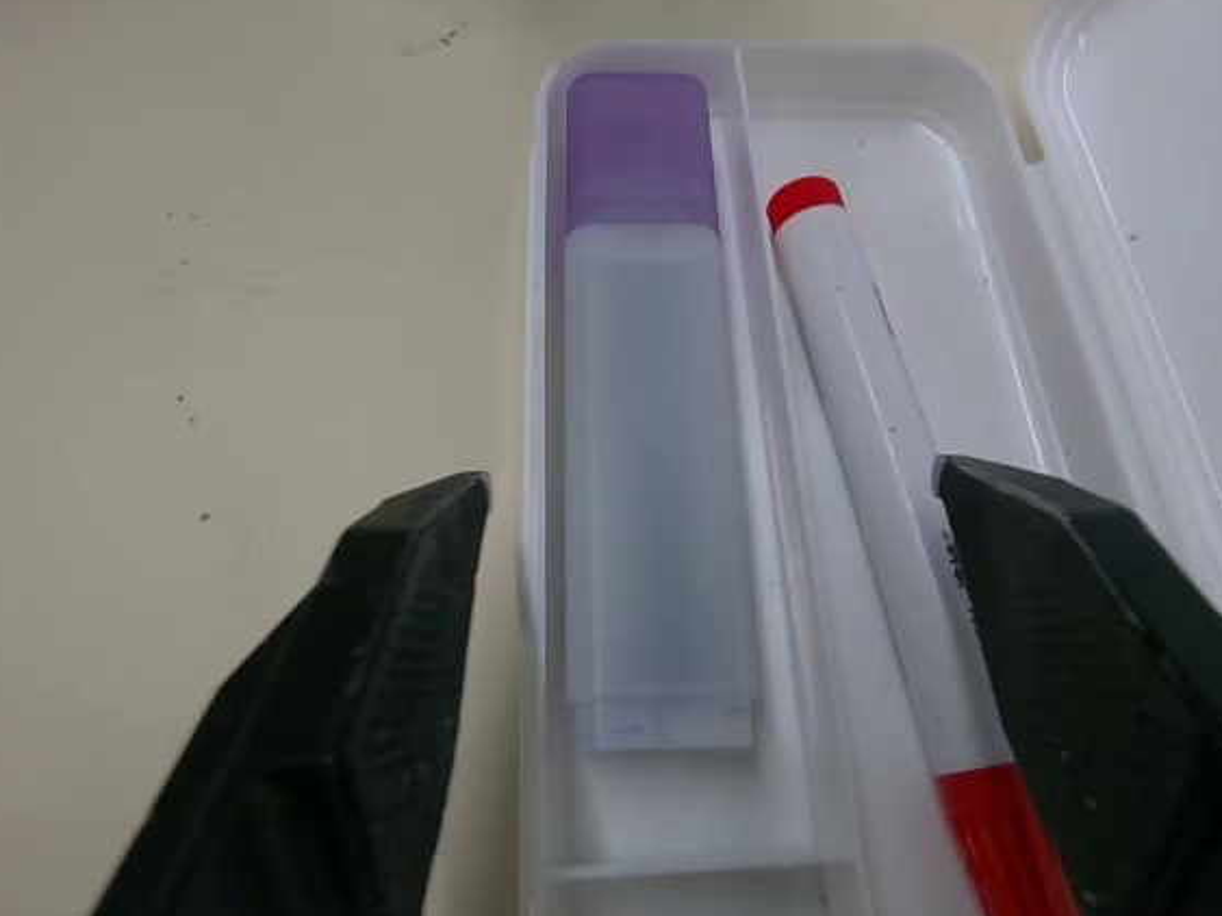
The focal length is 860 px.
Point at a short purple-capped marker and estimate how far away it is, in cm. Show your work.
Position in the image: (650, 467)
Edge pixels: (563, 418), (736, 408)
Apparent size = sqrt((736 - 563)^2 + (418 - 408)^2) = 173 px
Actual size ≈ 2.6 cm
Distance = focal length * actual size / apparent size = 860 * 2.6 / 173 = 12.9 cm
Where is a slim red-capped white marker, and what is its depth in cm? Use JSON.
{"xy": [882, 428], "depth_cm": 12.6}
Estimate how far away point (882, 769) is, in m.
0.11
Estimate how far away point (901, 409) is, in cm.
12.8
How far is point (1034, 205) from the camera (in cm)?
14.7
